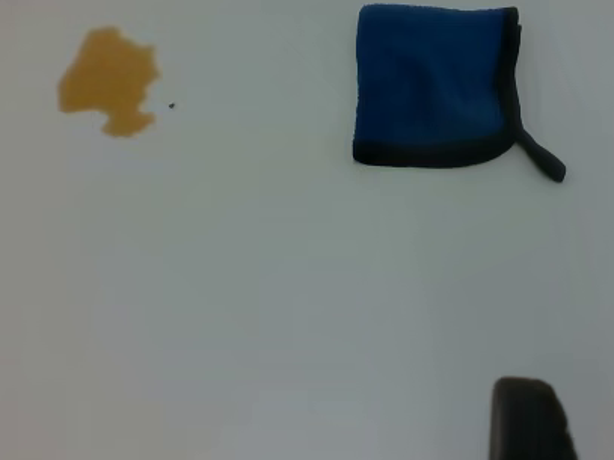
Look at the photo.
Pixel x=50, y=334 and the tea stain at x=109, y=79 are eighteen centimetres apart.
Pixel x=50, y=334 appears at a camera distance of fifty-two centimetres.
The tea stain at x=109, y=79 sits sixty-one centimetres from the camera.
